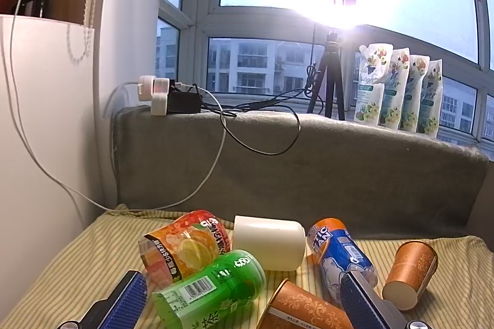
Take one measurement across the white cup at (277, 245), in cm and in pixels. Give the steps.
Physical size ≈ 9.5 cm
Edges: (232, 241), (304, 248)
Apparent size = √((304 - 232)² + (248 - 241)²) = 72 px
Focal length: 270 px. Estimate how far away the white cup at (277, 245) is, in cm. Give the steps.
Distance from the camera = focal length × physical size / apparent size = 270 × 9.5 / 72 = 35.6 cm
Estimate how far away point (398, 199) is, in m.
0.47
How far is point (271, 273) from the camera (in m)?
0.36
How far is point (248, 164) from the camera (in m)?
0.47
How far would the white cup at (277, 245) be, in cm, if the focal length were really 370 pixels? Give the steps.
Distance from the camera = focal length × physical size / apparent size = 370 × 9.5 / 72 = 48.8 cm
